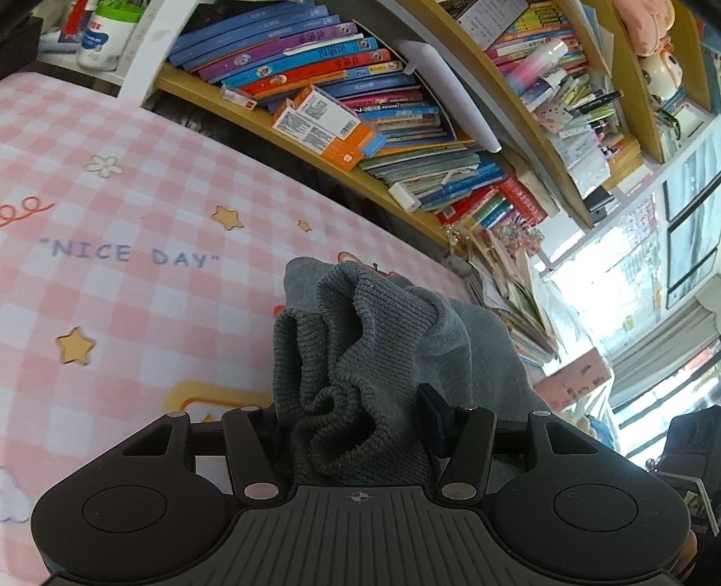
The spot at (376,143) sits 0.470 meters from the camera.
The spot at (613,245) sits 1.253 meters from the camera.
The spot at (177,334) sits 0.201 meters from the camera.
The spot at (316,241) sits 0.392 meters from the camera.
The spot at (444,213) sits 0.694 meters from the camera.
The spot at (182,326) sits 0.208 meters from the camera.
